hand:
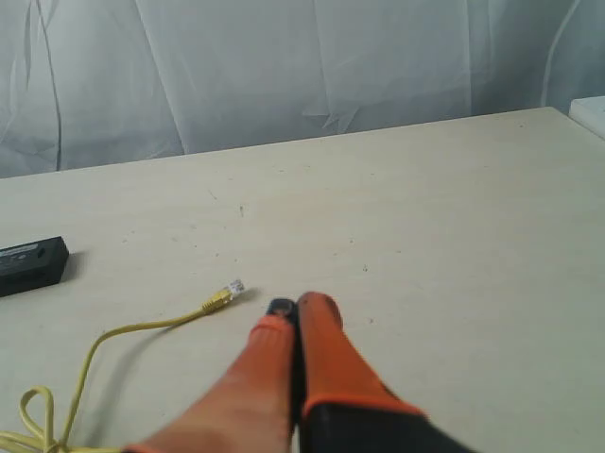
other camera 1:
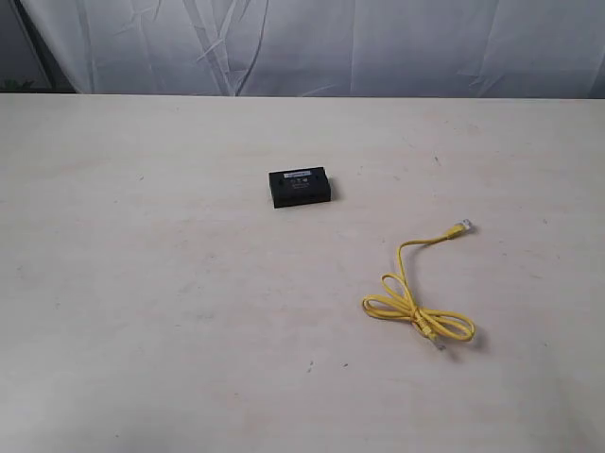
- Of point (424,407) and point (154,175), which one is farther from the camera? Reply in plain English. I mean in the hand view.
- Looks like point (154,175).
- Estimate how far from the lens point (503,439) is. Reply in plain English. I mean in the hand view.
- Close to 27.7 centimetres.
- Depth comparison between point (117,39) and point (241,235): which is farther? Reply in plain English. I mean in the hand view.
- Point (117,39).
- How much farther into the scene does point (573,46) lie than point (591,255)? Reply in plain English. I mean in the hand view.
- 29.6 centimetres.
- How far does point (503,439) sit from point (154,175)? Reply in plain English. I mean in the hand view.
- 52.2 centimetres or so.
